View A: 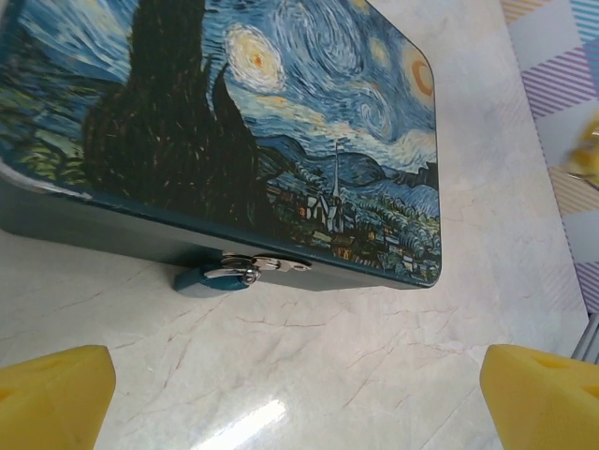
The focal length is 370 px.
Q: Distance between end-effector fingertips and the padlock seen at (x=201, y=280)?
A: about 2.7 inches
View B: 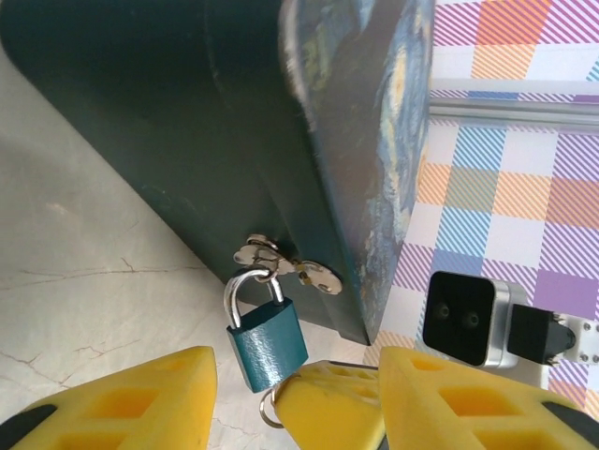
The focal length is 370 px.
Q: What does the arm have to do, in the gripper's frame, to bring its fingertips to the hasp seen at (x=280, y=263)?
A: left: 0.2 inches, up: 0.4 inches, forward: 1.3 inches
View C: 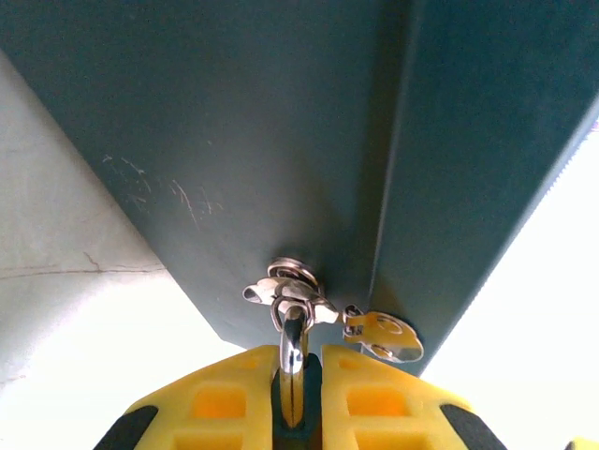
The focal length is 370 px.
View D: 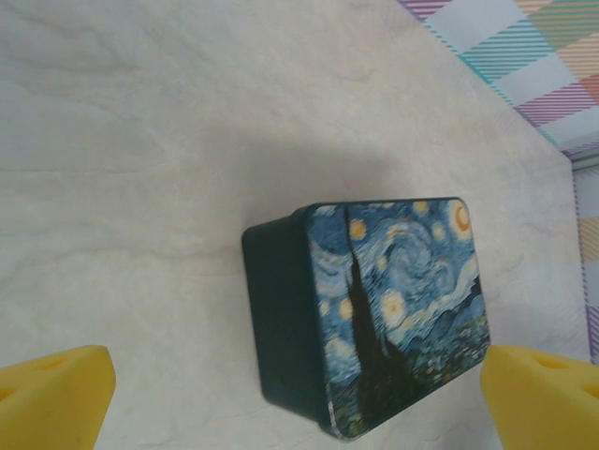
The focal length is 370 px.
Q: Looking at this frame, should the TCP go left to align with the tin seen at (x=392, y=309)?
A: no
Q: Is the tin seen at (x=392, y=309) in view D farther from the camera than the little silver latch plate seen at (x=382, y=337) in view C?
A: yes
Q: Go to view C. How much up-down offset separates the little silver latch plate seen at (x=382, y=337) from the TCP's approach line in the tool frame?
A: up: 0.5 inches
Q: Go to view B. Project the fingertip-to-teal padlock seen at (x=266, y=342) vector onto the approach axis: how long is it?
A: about 0.9 inches
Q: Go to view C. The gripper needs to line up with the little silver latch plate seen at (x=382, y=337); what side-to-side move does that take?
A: right: 0.8 inches
